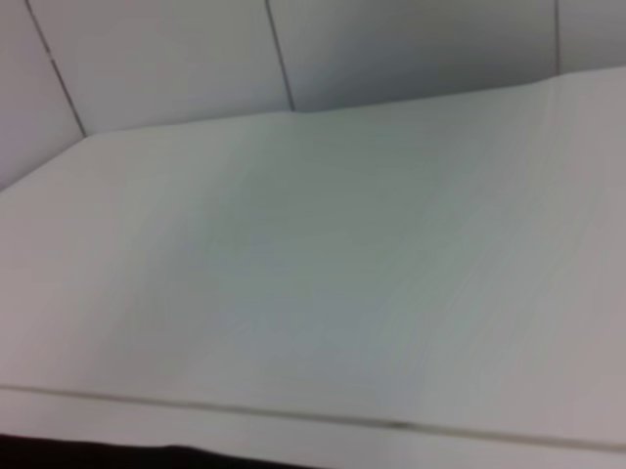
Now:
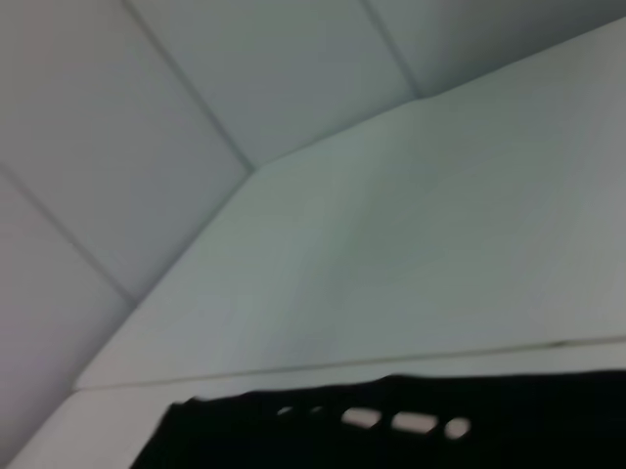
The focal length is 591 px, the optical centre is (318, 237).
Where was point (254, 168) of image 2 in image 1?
[89, 133]
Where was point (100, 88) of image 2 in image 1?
out of view
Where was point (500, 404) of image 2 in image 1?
out of view
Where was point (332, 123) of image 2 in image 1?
[193, 109]
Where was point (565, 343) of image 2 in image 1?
[409, 426]
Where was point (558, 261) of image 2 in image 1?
[412, 326]
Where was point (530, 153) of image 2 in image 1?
[397, 201]
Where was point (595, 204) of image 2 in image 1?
[456, 272]
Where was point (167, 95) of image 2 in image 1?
[4, 18]
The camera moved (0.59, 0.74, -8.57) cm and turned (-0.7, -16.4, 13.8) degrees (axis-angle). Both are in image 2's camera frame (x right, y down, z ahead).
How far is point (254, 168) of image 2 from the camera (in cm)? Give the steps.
Same point in image 1: (89, 133)
Lens distortion: small
Without the rotation = (89, 133) rotated by (0.7, 16.4, -13.8) degrees = (250, 167)
Disparity in x = 250 − 254 = -4 px, too small to triangulate
Depth by eye ≈ 126.8 cm
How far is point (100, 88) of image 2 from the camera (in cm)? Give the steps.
Same point in image 1: out of view, so can't triangulate
Depth by eye ≈ 103.5 cm
